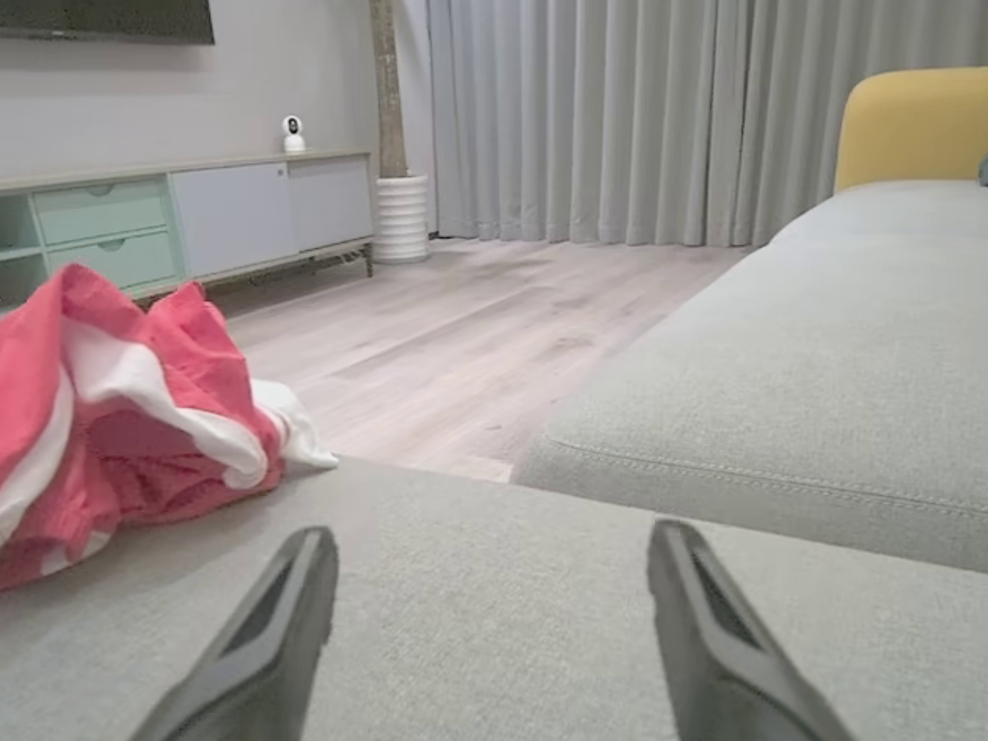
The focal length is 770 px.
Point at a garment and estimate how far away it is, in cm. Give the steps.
Position in the image: (62, 456)
Edge pixels: (15, 309), (105, 543)
Apparent size = √((105 - 15)² + (543 - 309)²) = 251 px
Actual size ≈ 12.5 cm
Depth = focal length × actual size / apparent size = 770 × 12.5 / 251 = 38.3 cm
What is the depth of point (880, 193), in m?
2.00
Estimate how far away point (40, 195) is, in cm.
204.2
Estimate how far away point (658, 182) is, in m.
3.68
